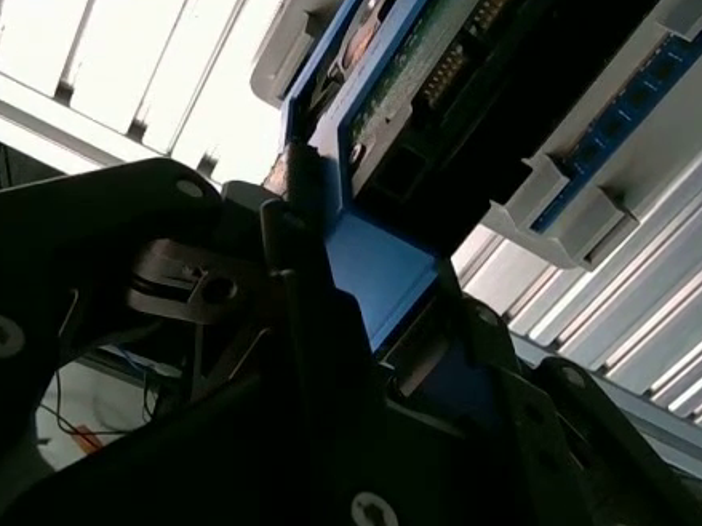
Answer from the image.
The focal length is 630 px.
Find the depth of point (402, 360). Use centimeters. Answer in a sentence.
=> Measured from the camera, point (402, 360) is 13.2 centimetres away.
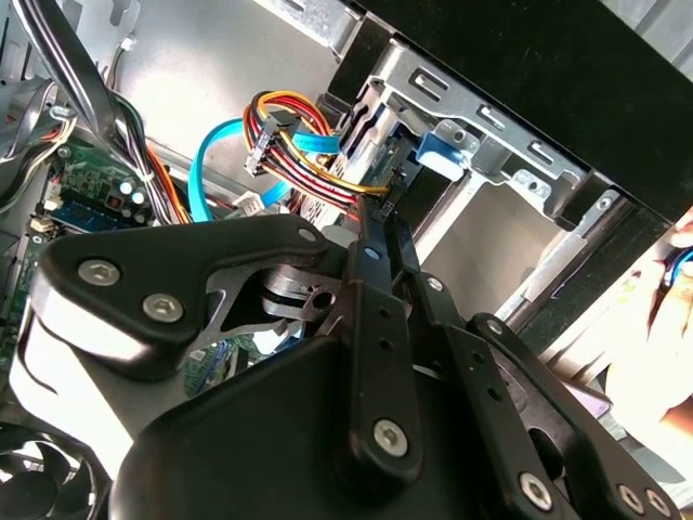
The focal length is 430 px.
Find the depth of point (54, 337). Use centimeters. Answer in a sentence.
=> Measured from the camera, point (54, 337) is 6.9 centimetres away.
